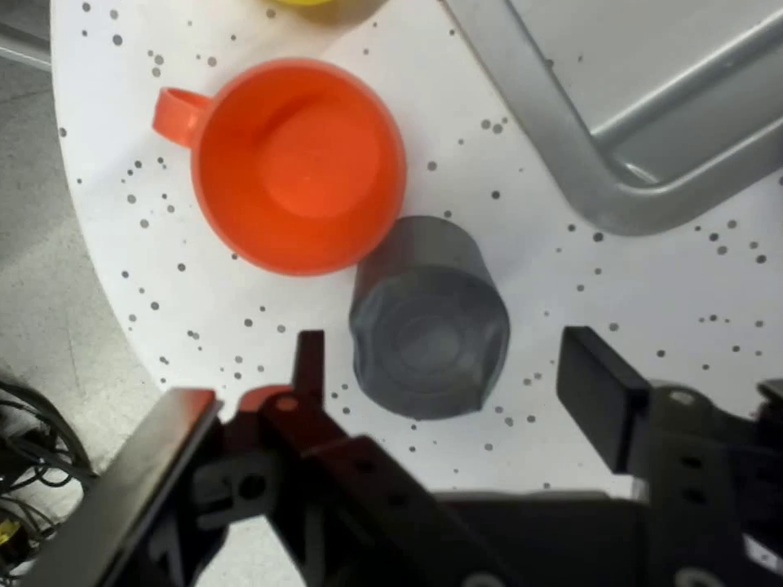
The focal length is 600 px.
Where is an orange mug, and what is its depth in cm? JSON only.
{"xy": [307, 162], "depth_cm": 18.2}
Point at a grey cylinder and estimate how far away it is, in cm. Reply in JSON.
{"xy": [431, 334], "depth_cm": 14.9}
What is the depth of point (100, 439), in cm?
91.3
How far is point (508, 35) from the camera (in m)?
0.170
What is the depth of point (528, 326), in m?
0.205
